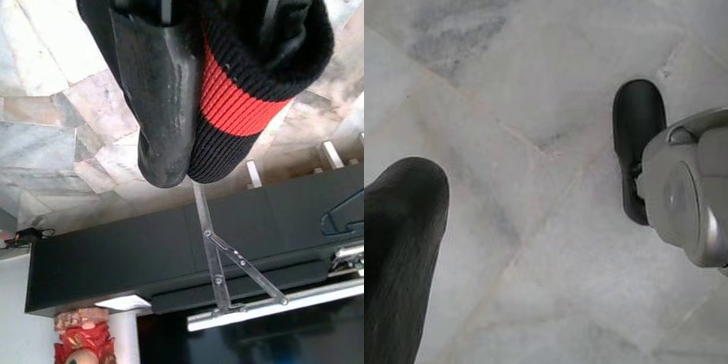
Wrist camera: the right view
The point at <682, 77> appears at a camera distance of 22.9 inches.
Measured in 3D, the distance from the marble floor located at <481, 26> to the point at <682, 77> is 10.6 inches.
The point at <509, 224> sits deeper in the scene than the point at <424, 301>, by 21.4 inches.
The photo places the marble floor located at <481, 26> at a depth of 22.8 inches.
